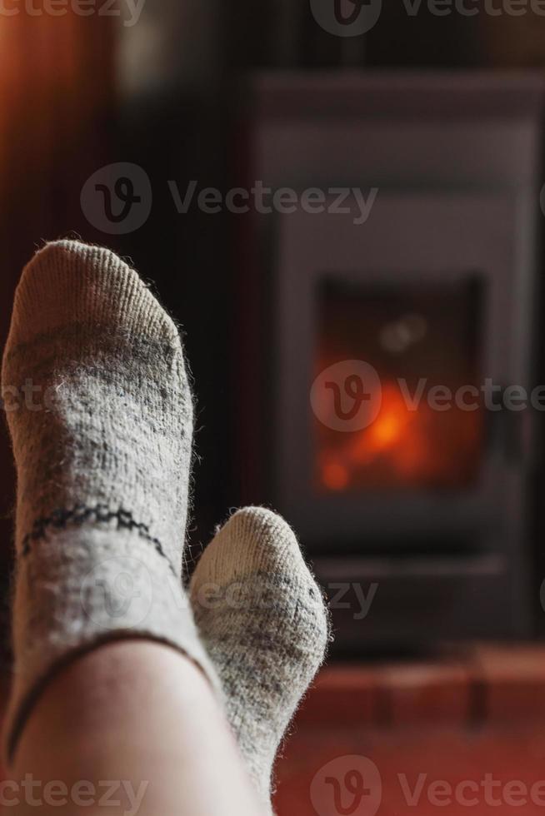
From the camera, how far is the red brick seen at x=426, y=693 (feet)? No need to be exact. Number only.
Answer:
7
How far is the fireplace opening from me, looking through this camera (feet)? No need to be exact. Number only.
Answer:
8
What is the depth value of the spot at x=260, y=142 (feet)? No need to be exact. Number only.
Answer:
8
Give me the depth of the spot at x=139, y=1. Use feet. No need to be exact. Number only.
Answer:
8
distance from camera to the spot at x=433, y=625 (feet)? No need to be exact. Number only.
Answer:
8
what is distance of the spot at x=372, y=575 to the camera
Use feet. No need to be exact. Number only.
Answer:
8
